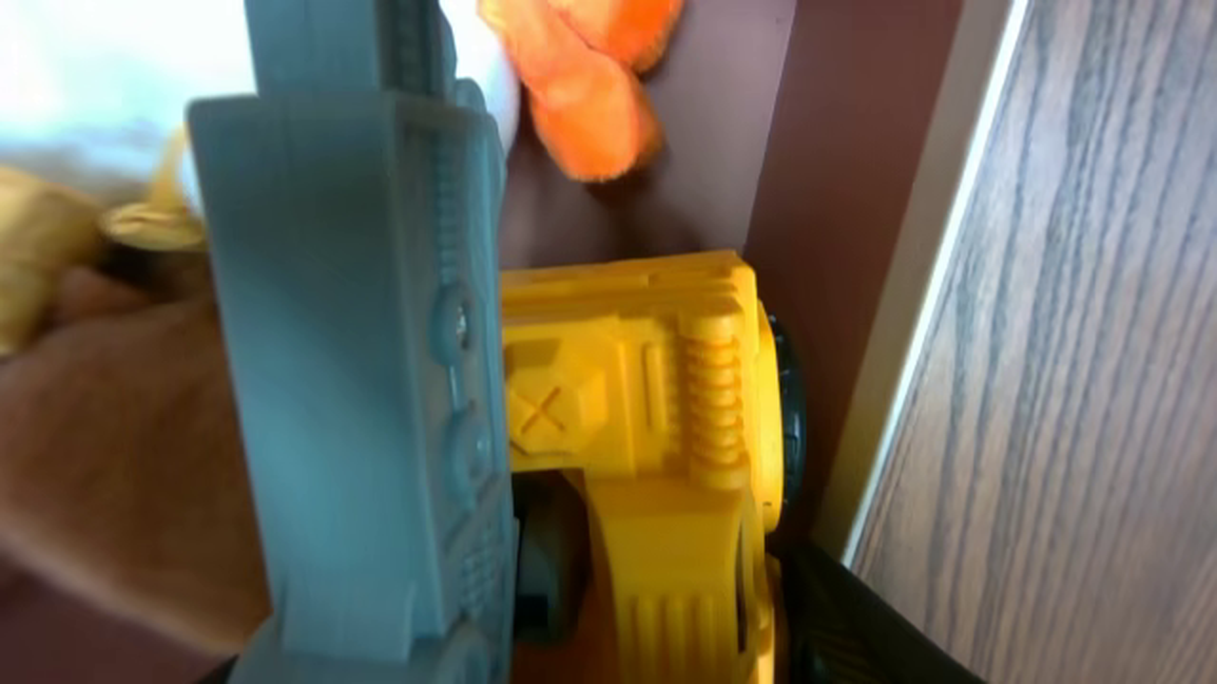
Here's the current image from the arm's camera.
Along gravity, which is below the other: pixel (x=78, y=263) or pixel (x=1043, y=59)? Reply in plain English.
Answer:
It's pixel (x=1043, y=59).
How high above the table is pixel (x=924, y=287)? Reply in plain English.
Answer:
Its height is 0.083 m.
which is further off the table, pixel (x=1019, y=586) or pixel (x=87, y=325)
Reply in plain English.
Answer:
It's pixel (x=87, y=325).
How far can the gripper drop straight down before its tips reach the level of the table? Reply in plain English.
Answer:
I'd estimate 0.091 m.
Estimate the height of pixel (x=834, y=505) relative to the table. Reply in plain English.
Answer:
It's 0.082 m up.
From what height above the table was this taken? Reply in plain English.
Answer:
The camera is at 0.170 m.
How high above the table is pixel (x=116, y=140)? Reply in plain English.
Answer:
Its height is 0.055 m.
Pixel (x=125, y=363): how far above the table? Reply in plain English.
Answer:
It's 0.063 m up.
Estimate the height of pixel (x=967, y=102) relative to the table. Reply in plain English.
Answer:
It's 0.080 m up.
